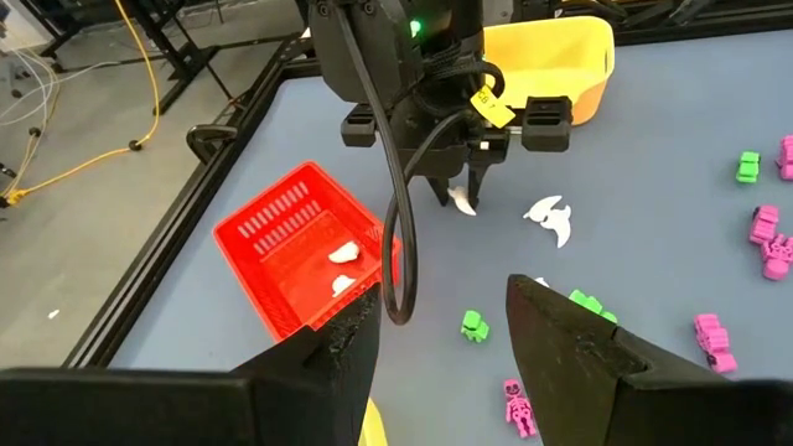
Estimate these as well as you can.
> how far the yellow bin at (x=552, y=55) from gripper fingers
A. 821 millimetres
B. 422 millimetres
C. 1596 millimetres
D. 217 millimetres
B
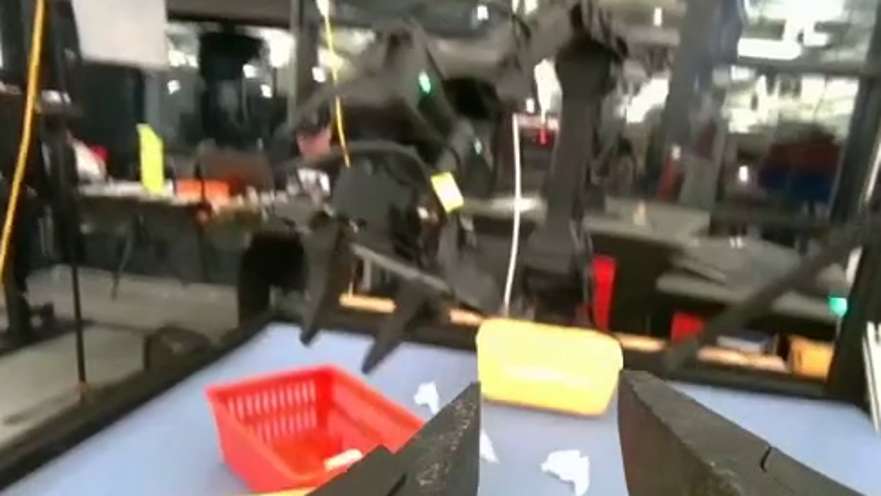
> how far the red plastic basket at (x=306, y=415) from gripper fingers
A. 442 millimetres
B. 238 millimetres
A
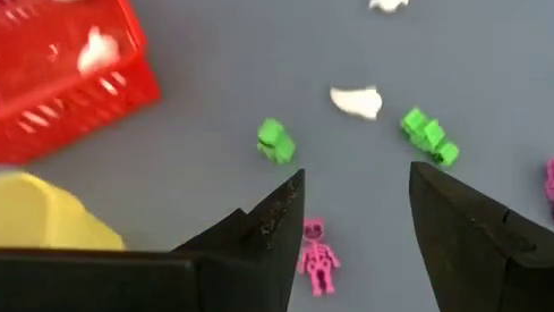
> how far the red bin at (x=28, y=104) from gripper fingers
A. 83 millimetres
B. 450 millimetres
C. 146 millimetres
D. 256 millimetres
C
